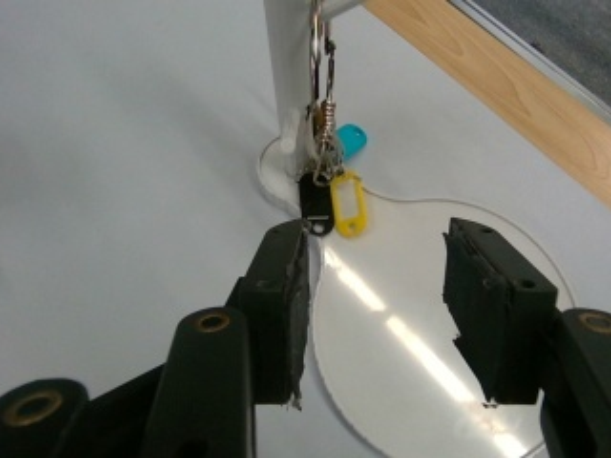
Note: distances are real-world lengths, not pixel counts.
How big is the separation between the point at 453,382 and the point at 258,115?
0.23 m

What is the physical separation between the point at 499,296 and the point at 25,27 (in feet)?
1.42

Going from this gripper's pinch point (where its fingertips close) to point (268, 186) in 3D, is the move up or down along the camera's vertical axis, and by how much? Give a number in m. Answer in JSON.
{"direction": "up", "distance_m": 0.036}

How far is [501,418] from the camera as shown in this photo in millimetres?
227

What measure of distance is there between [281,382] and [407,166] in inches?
9.94

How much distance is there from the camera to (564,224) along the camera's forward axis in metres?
0.28

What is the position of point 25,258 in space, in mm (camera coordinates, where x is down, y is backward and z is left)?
(19, -288, 182)

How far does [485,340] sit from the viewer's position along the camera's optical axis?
0.262 ft

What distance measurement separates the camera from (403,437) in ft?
0.74

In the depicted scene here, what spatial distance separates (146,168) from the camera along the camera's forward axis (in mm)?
311

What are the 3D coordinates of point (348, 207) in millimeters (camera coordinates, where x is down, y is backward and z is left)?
(-15, -276, -29)

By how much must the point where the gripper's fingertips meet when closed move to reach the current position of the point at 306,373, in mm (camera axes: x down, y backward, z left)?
(81, -142, 18)

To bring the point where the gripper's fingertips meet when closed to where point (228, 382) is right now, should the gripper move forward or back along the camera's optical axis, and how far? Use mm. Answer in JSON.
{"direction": "back", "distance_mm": 54}

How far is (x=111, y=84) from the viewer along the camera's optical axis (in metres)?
0.34

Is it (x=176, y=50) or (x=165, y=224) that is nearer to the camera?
(x=165, y=224)

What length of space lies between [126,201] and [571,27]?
1.42 m

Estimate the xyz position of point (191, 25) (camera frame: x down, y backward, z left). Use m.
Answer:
(-0.174, -0.363, 0.096)

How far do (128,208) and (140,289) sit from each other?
0.06 metres

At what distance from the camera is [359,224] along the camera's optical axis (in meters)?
0.27

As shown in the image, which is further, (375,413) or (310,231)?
(310,231)

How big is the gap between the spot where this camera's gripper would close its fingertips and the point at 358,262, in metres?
0.16

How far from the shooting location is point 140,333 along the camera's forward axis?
0.873ft

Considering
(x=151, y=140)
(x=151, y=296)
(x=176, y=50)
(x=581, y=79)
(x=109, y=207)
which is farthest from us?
(x=581, y=79)

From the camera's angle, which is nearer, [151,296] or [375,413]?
[375,413]

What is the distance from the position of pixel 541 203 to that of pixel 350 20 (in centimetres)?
22.5

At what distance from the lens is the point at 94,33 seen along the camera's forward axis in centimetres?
36.1

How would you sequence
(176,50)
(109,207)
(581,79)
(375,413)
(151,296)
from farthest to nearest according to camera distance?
1. (581,79)
2. (176,50)
3. (109,207)
4. (151,296)
5. (375,413)
